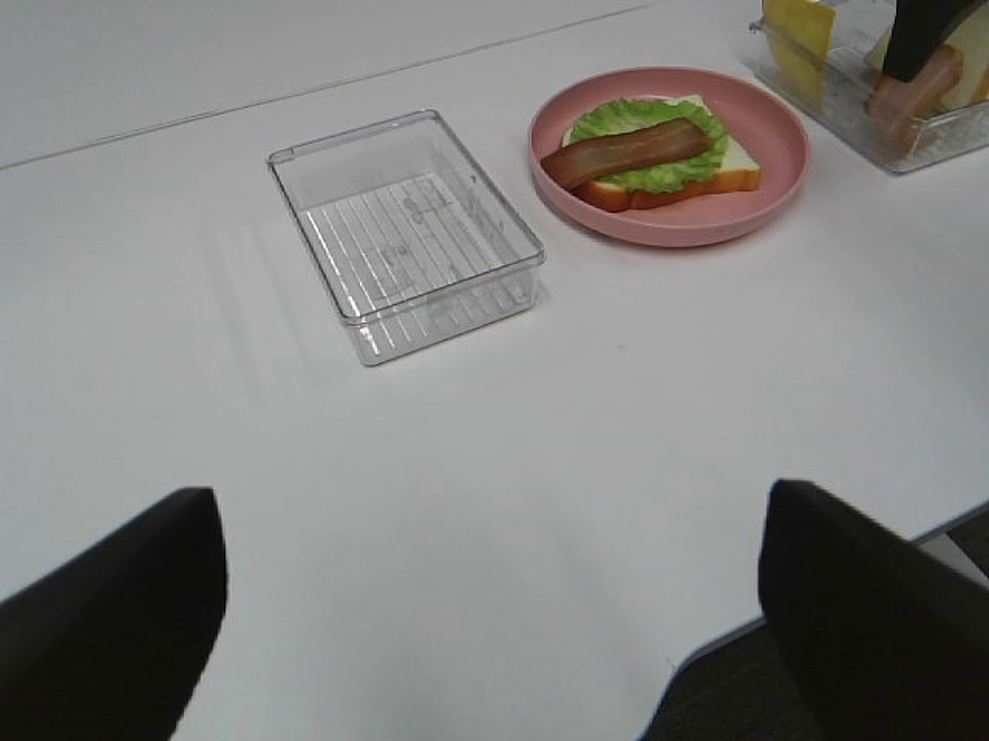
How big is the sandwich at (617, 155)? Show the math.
Real span ≈ 15.1 cm
Endpoints: (543, 163), (739, 142)
Span in the image = sqrt((739 - 543)^2 + (163 - 142)^2) = 197 px
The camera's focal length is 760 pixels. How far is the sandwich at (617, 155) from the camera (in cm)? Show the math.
Depth = focal length * real span / span in the image = 760 * 15.1 / 197 = 58.3 cm
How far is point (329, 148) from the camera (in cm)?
56.6
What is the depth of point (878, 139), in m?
0.589
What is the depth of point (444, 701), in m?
0.344
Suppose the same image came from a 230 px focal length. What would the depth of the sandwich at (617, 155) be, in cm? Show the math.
Depth = focal length * real span / span in the image = 230 * 15.1 / 197 = 17.6 cm
